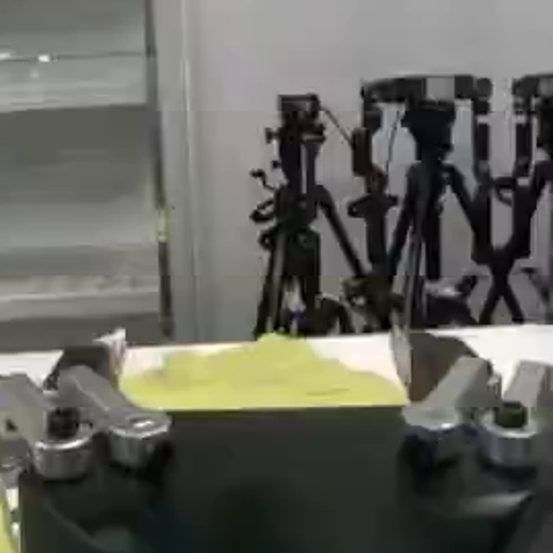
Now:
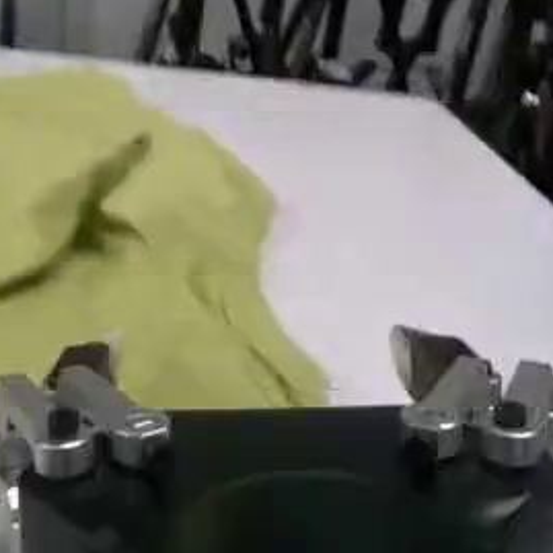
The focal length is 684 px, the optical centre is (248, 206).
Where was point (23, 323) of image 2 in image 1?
out of view
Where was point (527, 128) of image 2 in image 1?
out of view
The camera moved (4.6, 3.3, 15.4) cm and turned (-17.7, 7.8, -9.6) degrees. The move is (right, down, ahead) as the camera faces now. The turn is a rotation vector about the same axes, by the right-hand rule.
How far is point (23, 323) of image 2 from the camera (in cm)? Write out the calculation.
Same point in image 1: out of view, so can't triangulate
Depth by eye ≈ 25.7 cm
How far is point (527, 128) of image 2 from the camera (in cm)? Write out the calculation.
Same point in image 1: out of view, so can't triangulate
Depth by eye ≈ 120.5 cm
